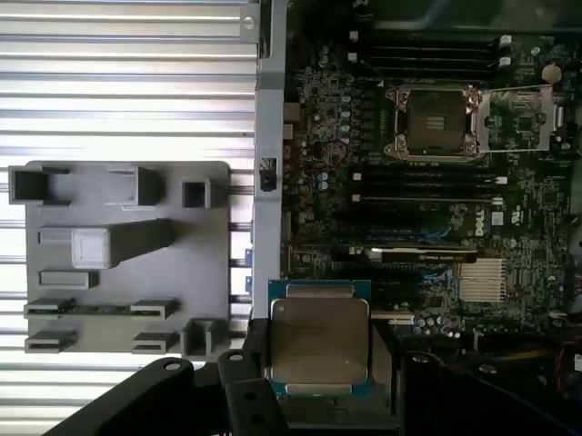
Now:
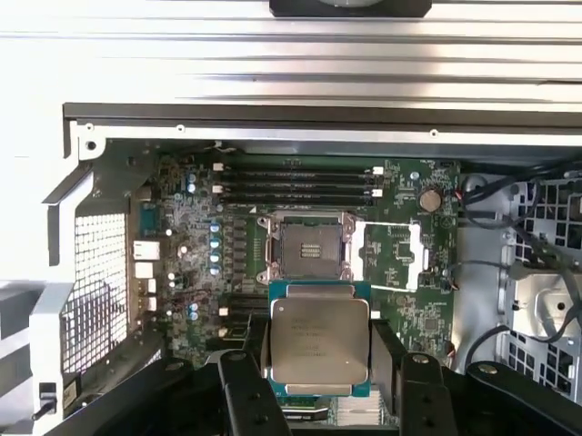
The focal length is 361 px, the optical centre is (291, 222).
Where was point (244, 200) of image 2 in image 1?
[372, 73]
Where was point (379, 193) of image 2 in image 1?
[508, 61]
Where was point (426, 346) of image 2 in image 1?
[544, 219]
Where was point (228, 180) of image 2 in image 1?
[359, 52]
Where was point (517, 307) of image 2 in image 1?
out of view
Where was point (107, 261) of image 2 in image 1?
hidden
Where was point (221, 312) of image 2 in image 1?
[353, 179]
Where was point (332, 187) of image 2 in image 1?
[456, 61]
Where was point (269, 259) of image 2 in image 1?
[397, 130]
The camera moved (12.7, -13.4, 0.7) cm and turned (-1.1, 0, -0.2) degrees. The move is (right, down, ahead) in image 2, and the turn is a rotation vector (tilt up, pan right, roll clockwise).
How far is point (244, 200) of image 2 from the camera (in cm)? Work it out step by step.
Same point in image 1: (372, 73)
Lens distortion: small
With the camera's turn undone = (372, 73) rotated by (1.1, 0, 0.2) degrees = (373, 65)
Disparity in y = 65 - 200 = -135 px
Pixels from centre = 65 - 222 = -157 px
Depth = (focal length × move down - pixels from centre × move ahead) / disparity = (361 × (-13.4) - (-157) × 0.7) / (-135) = (-4837.4 - (-109.9)) / (-135) = -4727.5 / (-135) = 35.0 cm
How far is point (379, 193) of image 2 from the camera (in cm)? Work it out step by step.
Same point in image 1: (508, 61)
Lens distortion: small
With the camera's turn undone = (508, 61) rotated by (1.1, 0, 0.2) degrees = (510, 53)
Disparity in y = 53 - 193 = -140 px
Pixels from centre = 53 - 222 = -169 px
Depth = (focal length × move down - pixels from centre × move ahead) / disparity = (361 × (-13.4) - (-169) × 0.7) / (-140) = (-4837.4 - (-118.3)) / (-140) = -4719.1 / (-140) = 33.7 cm
